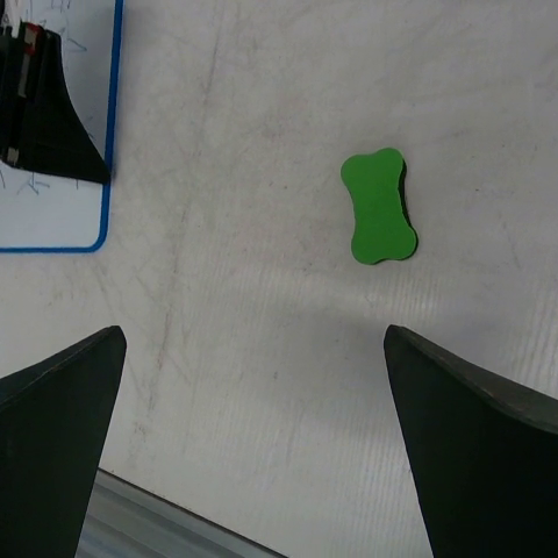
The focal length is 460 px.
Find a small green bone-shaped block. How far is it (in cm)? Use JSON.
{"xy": [373, 177], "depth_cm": 28.9}
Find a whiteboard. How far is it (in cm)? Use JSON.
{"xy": [16, 209], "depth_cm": 46.1}
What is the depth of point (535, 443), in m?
0.070
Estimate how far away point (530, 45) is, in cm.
26.7
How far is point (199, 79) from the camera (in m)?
0.371
